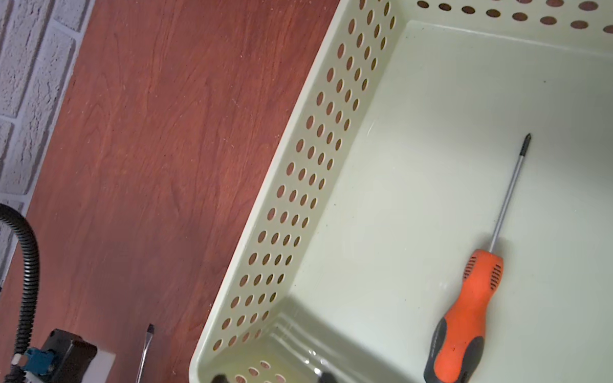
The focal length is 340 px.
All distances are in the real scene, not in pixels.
The point at x=350, y=213 lies at a distance from the point at x=314, y=254 of about 41mm.
In this photo, of the point at x=314, y=254 and the point at x=596, y=286, the more distant one is the point at x=314, y=254.
The camera's distance to the point at x=131, y=276 comes out to 362mm.
The range from the camera to the point at x=529, y=380 is 207mm.
The distance from the point at x=503, y=320 to the point at x=596, y=286 is 49mm.
